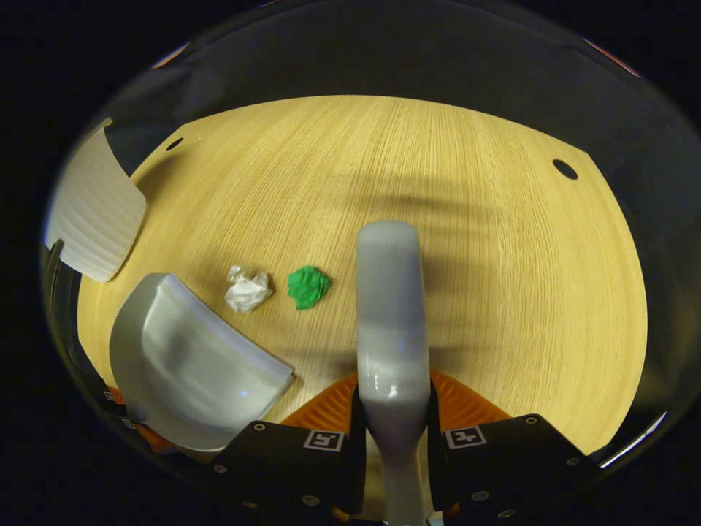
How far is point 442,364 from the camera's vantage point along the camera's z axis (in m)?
0.180

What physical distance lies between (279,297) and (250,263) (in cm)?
5.6

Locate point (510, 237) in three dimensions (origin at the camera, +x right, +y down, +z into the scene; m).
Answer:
(0.178, -0.035, 0.216)

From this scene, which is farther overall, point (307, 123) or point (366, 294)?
point (307, 123)

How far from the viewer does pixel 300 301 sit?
7.93 inches

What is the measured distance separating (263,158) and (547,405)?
20.56 inches

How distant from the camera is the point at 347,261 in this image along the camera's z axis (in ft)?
0.738

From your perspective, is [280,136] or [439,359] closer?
[439,359]

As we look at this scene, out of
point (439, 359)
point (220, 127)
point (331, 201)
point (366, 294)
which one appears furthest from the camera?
point (220, 127)

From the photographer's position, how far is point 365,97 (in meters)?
0.352

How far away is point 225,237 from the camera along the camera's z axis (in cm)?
25.3

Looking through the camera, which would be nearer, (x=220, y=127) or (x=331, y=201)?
(x=331, y=201)

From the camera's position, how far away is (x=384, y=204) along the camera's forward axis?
0.801ft

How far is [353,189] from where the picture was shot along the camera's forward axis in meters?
0.257

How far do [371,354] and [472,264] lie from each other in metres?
0.162

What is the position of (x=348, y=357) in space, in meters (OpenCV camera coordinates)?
(-0.004, 0.095, 0.192)

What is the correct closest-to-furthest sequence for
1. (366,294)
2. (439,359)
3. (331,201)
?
(366,294) < (439,359) < (331,201)

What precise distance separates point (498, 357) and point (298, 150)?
0.383m

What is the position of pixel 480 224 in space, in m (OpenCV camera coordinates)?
(0.141, -0.050, 0.225)

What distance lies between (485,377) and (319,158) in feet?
1.141

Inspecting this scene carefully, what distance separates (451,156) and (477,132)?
0.109 meters

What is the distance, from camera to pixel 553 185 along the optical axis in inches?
9.29

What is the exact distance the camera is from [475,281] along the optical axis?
0.204m
